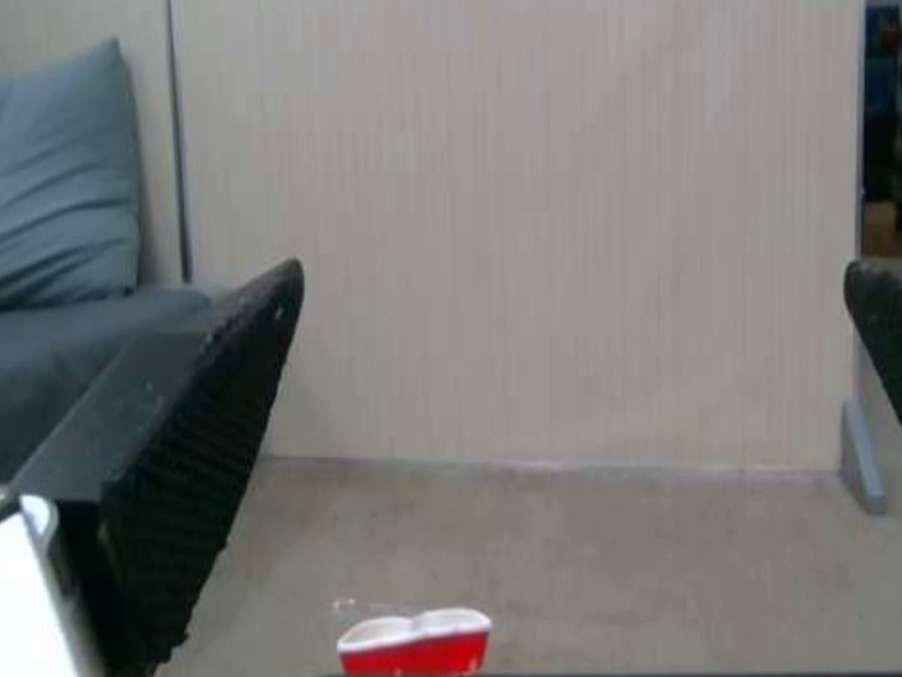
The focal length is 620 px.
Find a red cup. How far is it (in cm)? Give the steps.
Location: (437, 643)
Edge pixels: (338, 642), (487, 642)
Apparent size = 487 - 338 = 149 px
Actual size: about 14.2 cm
Distance from the camera = focal length * actual size / apparent size = 620 * 14.2 / 149 = 59.1 cm
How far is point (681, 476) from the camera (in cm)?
120.3
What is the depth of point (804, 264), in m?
1.147
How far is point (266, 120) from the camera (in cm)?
123.1
